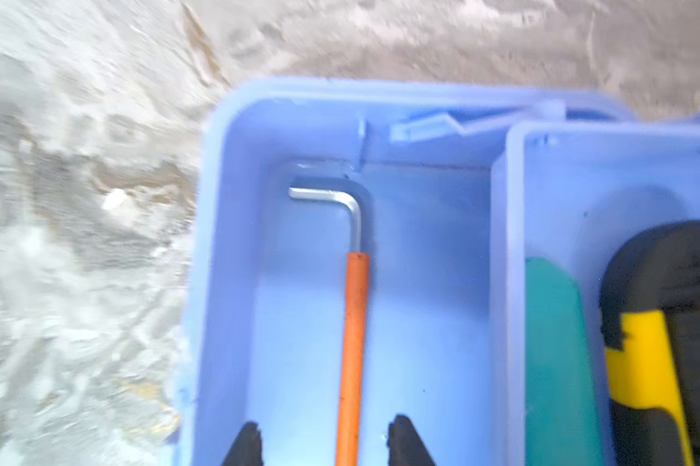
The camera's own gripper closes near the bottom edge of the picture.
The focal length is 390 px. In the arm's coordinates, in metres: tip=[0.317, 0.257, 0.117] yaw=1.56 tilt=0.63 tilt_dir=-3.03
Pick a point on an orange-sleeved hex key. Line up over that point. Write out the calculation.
Orange-sleeved hex key: at (351, 360)
Spot straight below the gripper: (332, 360)
Offset right in the picture ≈ 0.009 m
Offset up in the picture ≈ 0.000 m
Picture right, in the arm's axes = (cos(yaw), sin(yaw)) = (cos(1.56), sin(1.56)) = (0.011, 1.000)
Picture up, in the arm's axes = (-sin(yaw), cos(yaw)) = (-1.000, 0.011)
Move = offset right * picture right + offset up * picture up = 0.009 * (0.011, 1.000) + 0.000 * (-1.000, 0.011) = (0.000, 0.009) m
Goal = tip + move = (0.317, 0.257) + (0.000, 0.009) = (0.317, 0.266) m
Length of the move = sqrt(0.000^2 + 0.009^2) = 0.009 m
Lined up before the move (within 0.02 m)? 0.009 < 0.02, so yes
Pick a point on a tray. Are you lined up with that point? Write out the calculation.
Tray: at (510, 238)
Spot straight below the gripper: (332, 360)
Offset right in the picture ≈ 0.052 m
Offset up in the picture ≈ 0.046 m
Picture right, in the arm's axes = (cos(yaw), sin(yaw)) = (cos(1.56), sin(1.56)) = (0.011, 1.000)
Picture up, in the arm's axes = (-sin(yaw), cos(yaw)) = (-1.000, 0.011)
Move = offset right * picture right + offset up * picture up = 0.052 * (0.011, 1.000) + 0.046 * (-1.000, 0.011) = (-0.045, 0.053) m
Goal = tip + move = (0.317, 0.257) + (-0.045, 0.053) = (0.272, 0.310) m
Length of the move = sqrt((-0.045)^2 + 0.053^2) = 0.070 m
Lined up (within 0.02 m)? 0.070 >= 0.02, so no
